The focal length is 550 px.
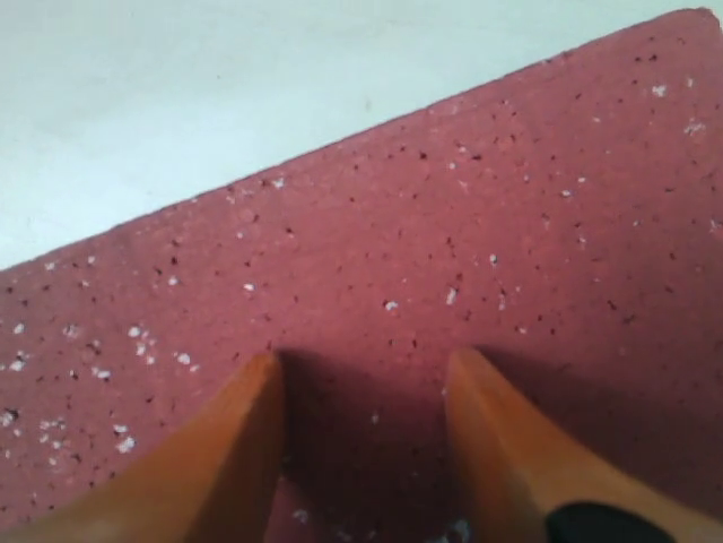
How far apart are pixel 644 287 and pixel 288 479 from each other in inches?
3.41

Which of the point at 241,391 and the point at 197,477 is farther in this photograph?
the point at 241,391

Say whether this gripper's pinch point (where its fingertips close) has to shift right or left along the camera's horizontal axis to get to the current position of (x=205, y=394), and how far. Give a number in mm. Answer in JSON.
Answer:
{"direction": "left", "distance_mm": 36}

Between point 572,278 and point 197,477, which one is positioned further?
point 572,278

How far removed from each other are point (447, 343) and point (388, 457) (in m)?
0.028

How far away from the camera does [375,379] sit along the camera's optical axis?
121 millimetres

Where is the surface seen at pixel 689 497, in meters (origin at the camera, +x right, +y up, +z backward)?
(0.070, -0.053, -0.118)

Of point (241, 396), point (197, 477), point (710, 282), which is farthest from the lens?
point (710, 282)

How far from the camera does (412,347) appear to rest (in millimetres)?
121

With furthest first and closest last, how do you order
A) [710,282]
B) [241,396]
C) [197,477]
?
[710,282], [241,396], [197,477]

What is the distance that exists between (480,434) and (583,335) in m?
0.040

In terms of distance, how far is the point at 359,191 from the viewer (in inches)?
4.84

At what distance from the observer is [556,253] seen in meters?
0.120

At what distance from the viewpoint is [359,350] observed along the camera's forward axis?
0.121 metres

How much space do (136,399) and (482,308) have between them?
3.10 inches

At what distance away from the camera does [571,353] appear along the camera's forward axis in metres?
0.120

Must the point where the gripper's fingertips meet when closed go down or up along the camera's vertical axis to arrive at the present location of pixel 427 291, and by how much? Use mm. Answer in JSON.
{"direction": "up", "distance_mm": 22}

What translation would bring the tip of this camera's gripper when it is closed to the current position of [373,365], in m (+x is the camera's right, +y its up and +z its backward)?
(0.001, 0.006, -0.001)

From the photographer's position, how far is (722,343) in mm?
118

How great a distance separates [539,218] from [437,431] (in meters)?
0.051

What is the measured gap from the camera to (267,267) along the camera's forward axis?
0.123m

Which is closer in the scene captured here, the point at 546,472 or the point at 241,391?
the point at 546,472

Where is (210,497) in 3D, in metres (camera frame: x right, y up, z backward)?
(-0.018, -0.030, -0.067)

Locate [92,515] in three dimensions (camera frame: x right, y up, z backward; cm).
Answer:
(-3.0, -3.0, -6.2)

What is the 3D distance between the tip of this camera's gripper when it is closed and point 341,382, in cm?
0.6

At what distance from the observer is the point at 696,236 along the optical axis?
11.9 cm
